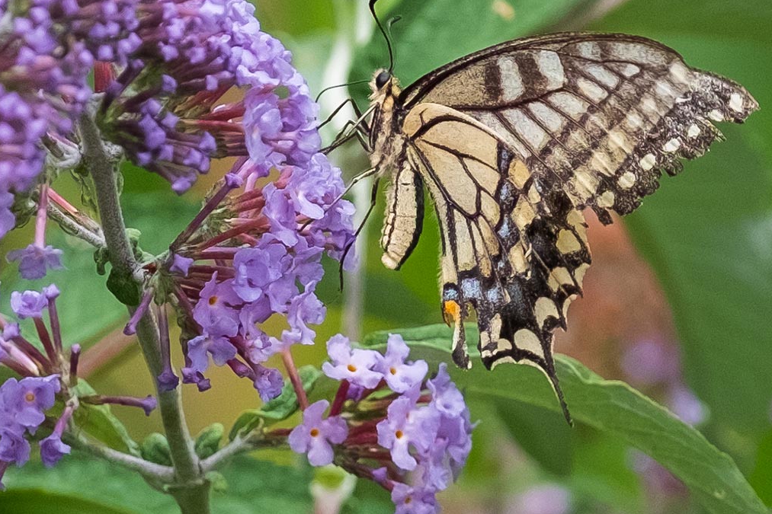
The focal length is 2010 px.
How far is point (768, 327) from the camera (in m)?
0.308
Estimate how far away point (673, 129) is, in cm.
27.4
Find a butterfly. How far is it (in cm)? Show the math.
Pixel: (533, 170)
Edge pixels: (391, 268), (671, 49)
Size in the image = √((671 − 391)² + (268 − 49)²) = 355 px
Physical size ≈ 5.0 cm
Depth = focal length × physical size ÷ size in the image = 2010 × 5.0 ÷ 355 = 28.3 cm
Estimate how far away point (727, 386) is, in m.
0.310
